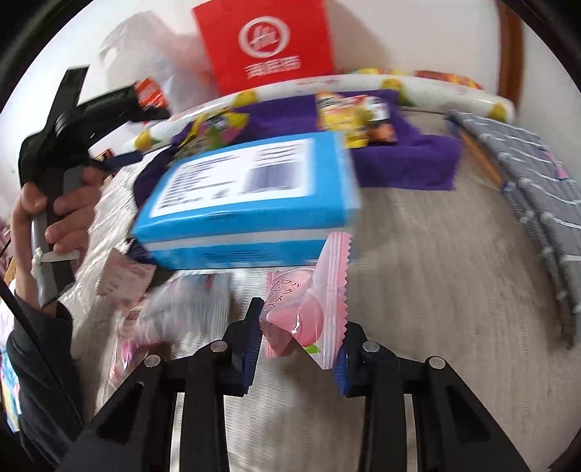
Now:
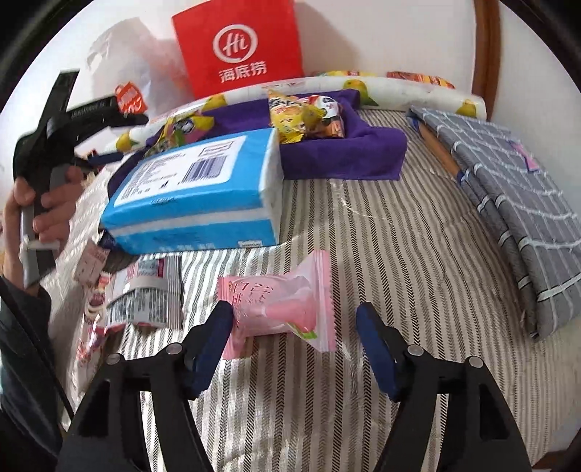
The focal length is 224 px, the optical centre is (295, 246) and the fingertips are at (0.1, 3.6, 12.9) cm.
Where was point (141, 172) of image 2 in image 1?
[179, 176]
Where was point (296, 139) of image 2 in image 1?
[357, 144]
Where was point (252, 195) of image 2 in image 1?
[340, 214]
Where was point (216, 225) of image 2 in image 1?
[287, 243]
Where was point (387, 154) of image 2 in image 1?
[444, 164]
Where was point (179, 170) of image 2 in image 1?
[234, 177]
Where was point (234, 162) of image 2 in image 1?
[309, 172]
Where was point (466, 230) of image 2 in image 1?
[513, 243]
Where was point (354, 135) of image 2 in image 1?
[413, 144]
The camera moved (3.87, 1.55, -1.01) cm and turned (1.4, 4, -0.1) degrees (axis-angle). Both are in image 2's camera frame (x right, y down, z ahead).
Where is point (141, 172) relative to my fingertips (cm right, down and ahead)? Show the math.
Match in image 1: (179, 176)
Lens distortion: too large to triangulate
Depth: about 16.1 cm
Right of the camera: about -14.1 cm
Down from the camera: about -6.8 cm
Offset = (right, down, depth) - fingertips = (-14.1, -6.8, 16.1) - (0.1, 3.6, 12.9) = (-14.2, -10.4, 3.2) cm
Between the fingers? no
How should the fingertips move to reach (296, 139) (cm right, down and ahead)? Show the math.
Match in image 1: (357, 144)
Lens distortion: too large to triangulate
Depth: about 19.0 cm
Right of the camera: about 0.1 cm
Down from the camera: about -9.9 cm
Offset = (right, down, depth) - fingertips = (0.1, -9.9, 19.0) - (0.1, 3.6, 12.9) = (0.0, -13.5, 6.1) cm
Between the fingers? no
